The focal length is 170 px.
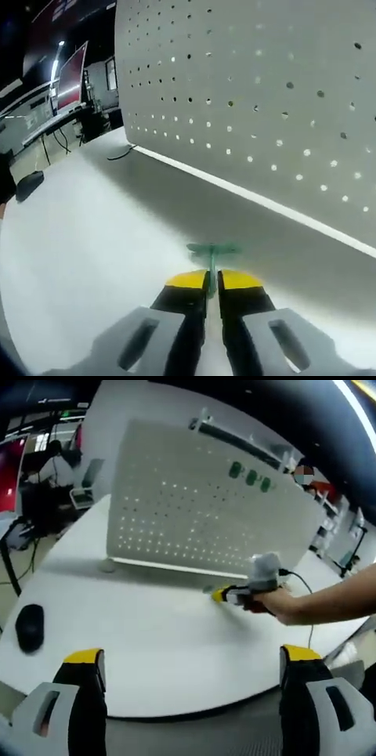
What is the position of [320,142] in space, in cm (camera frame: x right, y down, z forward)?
(10.2, -3.8, 9.5)

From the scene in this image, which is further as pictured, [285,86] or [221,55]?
[221,55]

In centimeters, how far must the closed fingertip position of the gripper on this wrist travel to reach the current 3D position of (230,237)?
2.5

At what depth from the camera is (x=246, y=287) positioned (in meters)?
0.07

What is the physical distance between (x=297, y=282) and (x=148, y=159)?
0.27 meters

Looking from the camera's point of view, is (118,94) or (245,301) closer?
(245,301)

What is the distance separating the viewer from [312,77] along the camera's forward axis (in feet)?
0.24

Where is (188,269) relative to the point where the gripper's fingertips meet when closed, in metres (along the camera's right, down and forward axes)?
(-0.030, 0.008, 0.000)

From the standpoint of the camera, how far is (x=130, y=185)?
0.22 metres

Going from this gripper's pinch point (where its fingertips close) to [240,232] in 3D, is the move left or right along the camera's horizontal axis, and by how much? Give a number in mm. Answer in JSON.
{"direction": "right", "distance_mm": 19}

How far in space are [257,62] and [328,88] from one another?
60 millimetres

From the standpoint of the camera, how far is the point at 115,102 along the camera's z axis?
3062 millimetres

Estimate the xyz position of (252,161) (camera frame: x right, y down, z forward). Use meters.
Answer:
(0.063, -0.027, 0.154)

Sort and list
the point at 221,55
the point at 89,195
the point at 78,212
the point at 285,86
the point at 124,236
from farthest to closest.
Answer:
the point at 89,195 > the point at 78,212 > the point at 124,236 > the point at 221,55 > the point at 285,86

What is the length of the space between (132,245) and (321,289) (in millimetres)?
176

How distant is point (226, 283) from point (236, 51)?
0.571 ft

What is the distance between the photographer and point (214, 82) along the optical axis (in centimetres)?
13.5

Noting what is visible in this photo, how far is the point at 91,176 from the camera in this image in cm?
26.0

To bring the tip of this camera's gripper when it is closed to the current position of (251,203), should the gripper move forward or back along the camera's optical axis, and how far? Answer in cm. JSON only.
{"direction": "forward", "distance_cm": 5.1}

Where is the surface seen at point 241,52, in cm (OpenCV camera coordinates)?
(4.0, -11.5, 10.0)

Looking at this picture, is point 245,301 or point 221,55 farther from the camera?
point 221,55

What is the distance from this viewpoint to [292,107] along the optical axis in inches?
3.90

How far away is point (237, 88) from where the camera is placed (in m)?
0.12

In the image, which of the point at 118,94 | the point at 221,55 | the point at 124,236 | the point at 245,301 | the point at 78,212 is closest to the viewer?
the point at 245,301

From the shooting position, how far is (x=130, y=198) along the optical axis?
0.661 ft

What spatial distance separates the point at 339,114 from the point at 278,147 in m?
0.06

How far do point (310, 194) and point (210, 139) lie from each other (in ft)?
0.40
